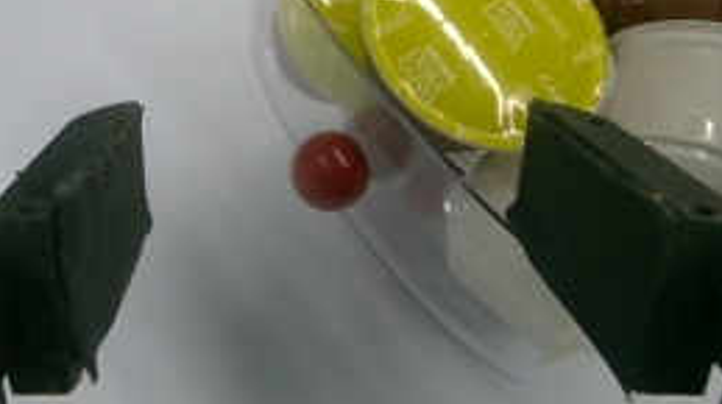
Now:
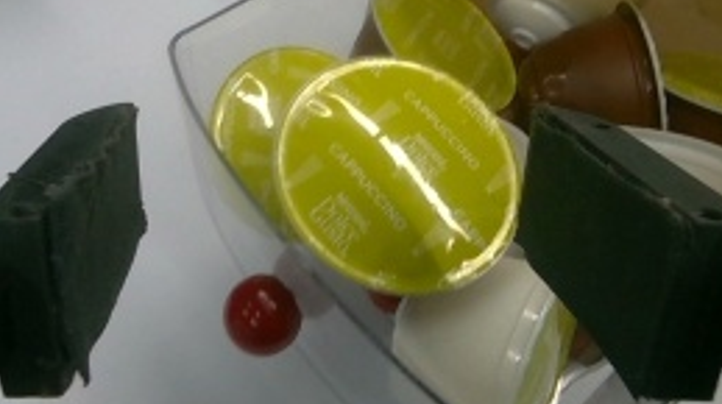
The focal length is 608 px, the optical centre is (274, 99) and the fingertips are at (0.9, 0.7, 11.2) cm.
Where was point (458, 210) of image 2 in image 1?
[545, 75]
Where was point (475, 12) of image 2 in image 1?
out of view
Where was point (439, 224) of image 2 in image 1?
[525, 86]
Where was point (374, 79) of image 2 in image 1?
out of view
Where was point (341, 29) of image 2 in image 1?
out of view
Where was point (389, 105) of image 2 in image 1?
out of view
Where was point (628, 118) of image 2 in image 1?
[707, 15]
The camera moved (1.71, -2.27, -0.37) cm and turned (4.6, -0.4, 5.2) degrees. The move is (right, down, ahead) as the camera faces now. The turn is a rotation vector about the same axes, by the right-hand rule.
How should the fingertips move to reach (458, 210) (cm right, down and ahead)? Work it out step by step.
In image 1: (545, 75)
Lens distortion: small
Corrected for the turn = (545, 75) rotated by (-4.6, 0.4, -5.2) degrees = (549, 99)
Parallax in y = 99 - 210 = -111 px
Pixels from centre = 99 - 99 = 0 px
Depth = (focal length * move down - pixels from centre * move ahead) / parallax = (608 * (-2.27) - 0 * (-0.37)) / (-111) = (-1380.16 - 0) / (-111) = -1380.16 / (-111) = 12.4 cm
Right of the camera = (x - centre x) * depth / focal length = (458 - 274) * 12.4 / 608 = 3.8 cm
Down from the camera = (y - centre y) * depth / focal length = (210 - 99) * 12.4 / 608 = 2.3 cm
From the fingertips = (right, down, depth) - fingertips = (3.8, 2.3, 12.4) - (0.9, 0.7, 11.2) = (2.9, 1.6, 1.2) cm
If I closed now, would that point be between the fingertips? no
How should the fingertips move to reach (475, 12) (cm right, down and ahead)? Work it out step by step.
In image 1: out of view, so can't triangulate
Depth: about 19.5 cm
Right of the camera = (x - centre x) * depth / focal length = (475 - 274) * 19.5 / 608 = 6.4 cm
Down from the camera = (y - centre y) * depth / focal length = (12 - 99) * 19.5 / 608 = -2.8 cm
From the fingertips = (right, down, depth) - fingertips = (6.4, -2.8, 19.5) - (0.9, 0.7, 11.2) = (5.5, -3.5, 8.3) cm
If I closed now, would that point be between the fingertips? no
